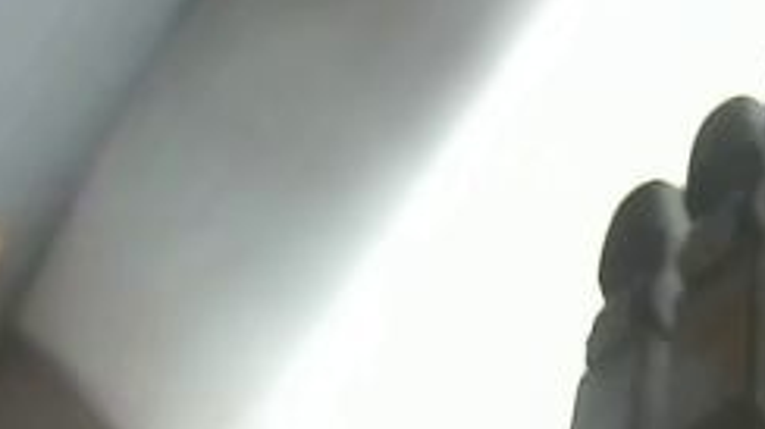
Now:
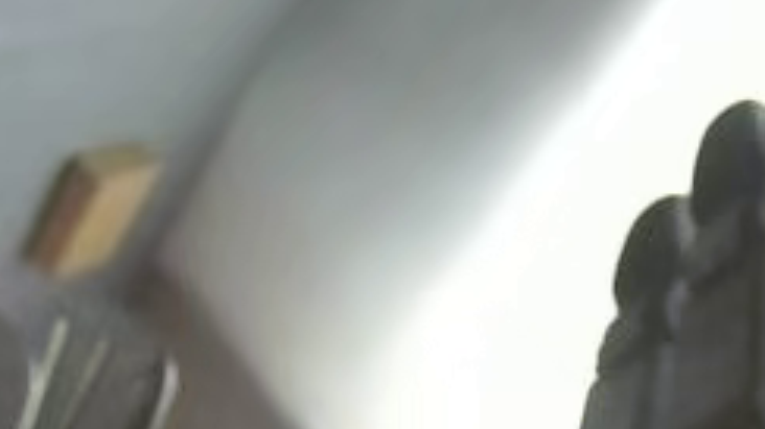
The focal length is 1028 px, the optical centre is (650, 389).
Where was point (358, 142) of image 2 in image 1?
[213, 206]
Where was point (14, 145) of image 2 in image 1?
out of view
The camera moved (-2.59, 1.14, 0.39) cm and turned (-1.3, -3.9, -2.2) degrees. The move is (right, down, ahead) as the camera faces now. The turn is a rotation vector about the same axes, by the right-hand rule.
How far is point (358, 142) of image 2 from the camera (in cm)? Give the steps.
In image 1: (213, 206)
Lens distortion: small
Corrected for the turn = (213, 206) rotated by (1.3, 3.9, 2.2) degrees = (299, 172)
Disparity in x = 299 − 358 = -59 px
Pixels from centre = 299 − 650 = -351 px
Depth = (focal length × move right − pixels from centre × move ahead) / disparity = (1028 × (-2.59) − (-351) × 0.39) / (-59) = (-2662.52 − (-136.89)) / (-59) = -2525.63 / (-59) = 42.8 cm
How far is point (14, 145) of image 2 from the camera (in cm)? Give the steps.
In image 1: out of view, so can't triangulate
Estimated depth ≈ 34.2 cm
